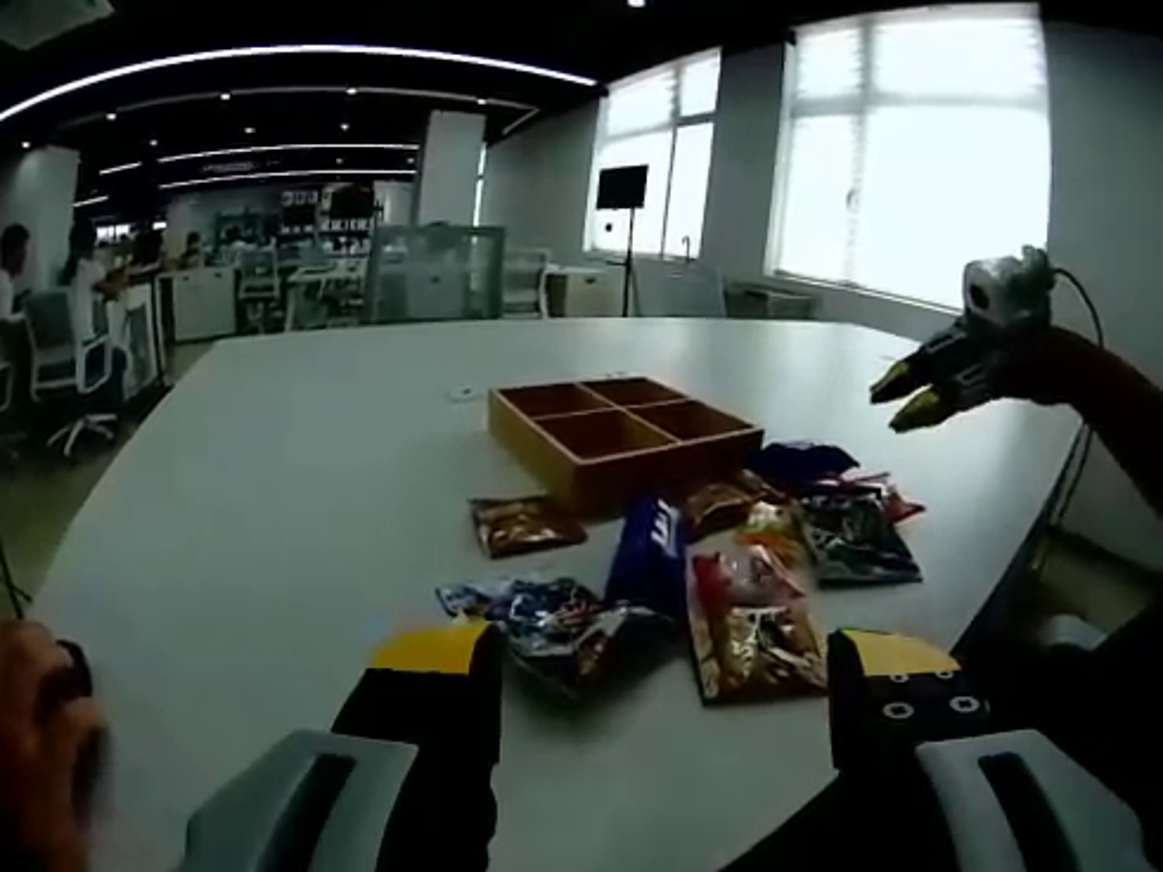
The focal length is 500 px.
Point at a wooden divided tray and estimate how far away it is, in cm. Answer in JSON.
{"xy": [595, 463], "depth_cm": 36.6}
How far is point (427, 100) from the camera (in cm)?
446.1
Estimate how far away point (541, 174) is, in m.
5.108
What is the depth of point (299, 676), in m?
0.170
